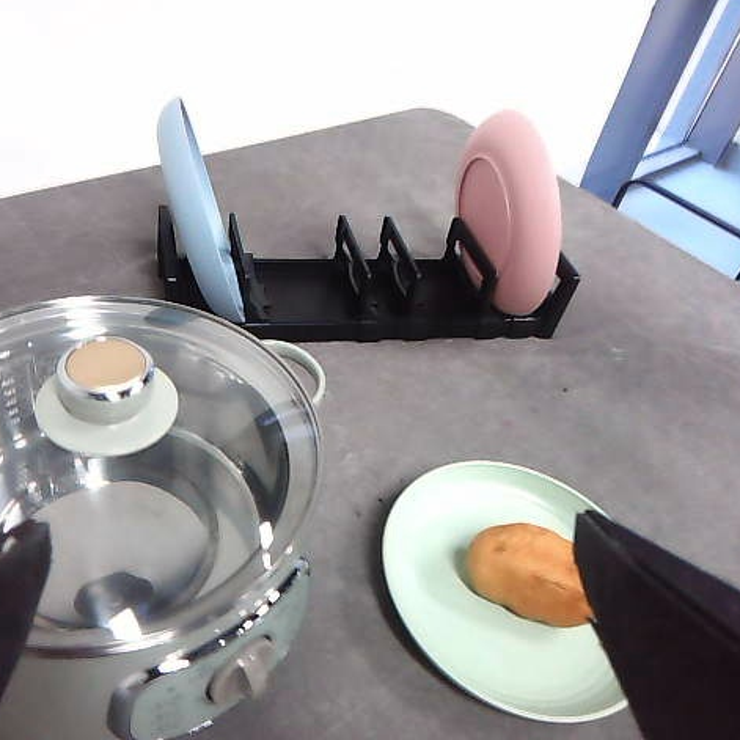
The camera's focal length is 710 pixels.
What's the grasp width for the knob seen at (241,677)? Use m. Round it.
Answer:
~0.04 m
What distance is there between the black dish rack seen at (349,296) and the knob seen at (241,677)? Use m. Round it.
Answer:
~0.46 m
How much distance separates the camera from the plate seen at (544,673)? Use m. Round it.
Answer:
~0.48 m
